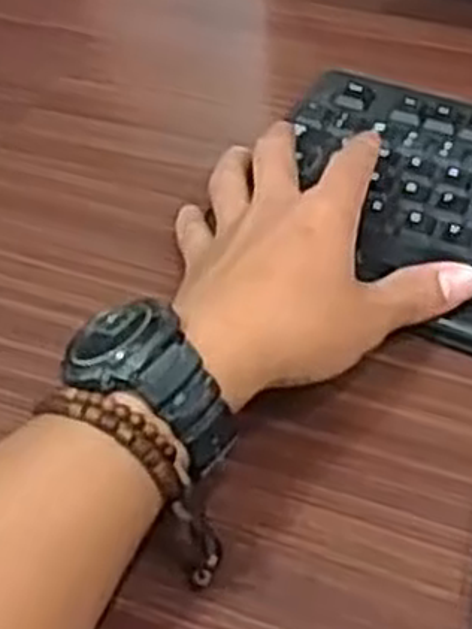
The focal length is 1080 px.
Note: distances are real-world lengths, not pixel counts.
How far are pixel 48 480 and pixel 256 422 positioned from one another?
122 mm

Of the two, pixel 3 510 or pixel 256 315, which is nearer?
pixel 3 510

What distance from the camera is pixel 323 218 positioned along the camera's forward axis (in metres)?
0.439

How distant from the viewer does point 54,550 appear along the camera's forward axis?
33.7cm

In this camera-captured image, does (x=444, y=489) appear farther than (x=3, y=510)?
Yes

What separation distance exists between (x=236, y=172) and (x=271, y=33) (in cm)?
22.7

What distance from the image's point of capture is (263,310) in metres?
0.403

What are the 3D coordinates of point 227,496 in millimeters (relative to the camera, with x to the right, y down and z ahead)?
(-3, 68, 424)

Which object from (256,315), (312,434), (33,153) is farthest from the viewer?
(33,153)

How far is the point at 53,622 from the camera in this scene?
13.38 inches

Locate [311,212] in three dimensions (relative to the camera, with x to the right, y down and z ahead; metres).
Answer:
(0.031, -0.042, 0.440)

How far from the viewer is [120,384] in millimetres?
367

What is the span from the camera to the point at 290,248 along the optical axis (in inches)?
16.69

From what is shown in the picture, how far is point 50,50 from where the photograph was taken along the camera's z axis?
67.4 cm

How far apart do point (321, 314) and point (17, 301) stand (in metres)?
0.173

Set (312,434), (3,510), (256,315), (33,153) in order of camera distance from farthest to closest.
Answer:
(33,153) → (312,434) → (256,315) → (3,510)

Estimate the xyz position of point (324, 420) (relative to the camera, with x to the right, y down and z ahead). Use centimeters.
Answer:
(3.6, 4.2, 44.9)

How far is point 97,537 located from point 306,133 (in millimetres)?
268

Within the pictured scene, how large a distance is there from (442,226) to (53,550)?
247 millimetres

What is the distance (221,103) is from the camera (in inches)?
25.74

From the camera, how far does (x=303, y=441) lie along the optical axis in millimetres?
443

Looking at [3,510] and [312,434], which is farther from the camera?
[312,434]

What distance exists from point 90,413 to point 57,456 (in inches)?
0.77
